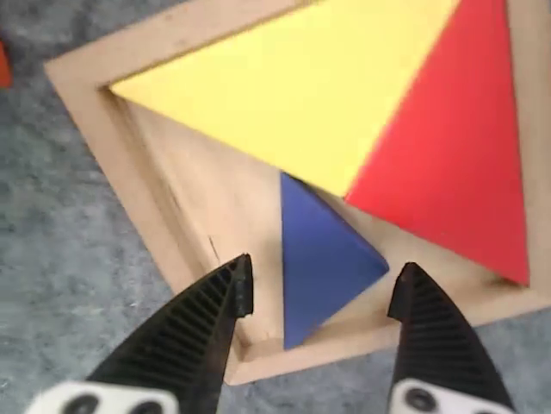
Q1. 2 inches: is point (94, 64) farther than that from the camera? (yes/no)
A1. yes

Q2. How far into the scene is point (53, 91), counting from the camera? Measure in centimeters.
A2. Around 11.7 centimeters.

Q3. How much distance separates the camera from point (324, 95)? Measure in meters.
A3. 0.109 meters, roughly.

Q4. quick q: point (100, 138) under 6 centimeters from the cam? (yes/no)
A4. no

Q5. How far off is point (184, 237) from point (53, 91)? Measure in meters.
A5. Just about 0.060 meters.

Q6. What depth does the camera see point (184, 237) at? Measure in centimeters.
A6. I'd say 13.5 centimeters.

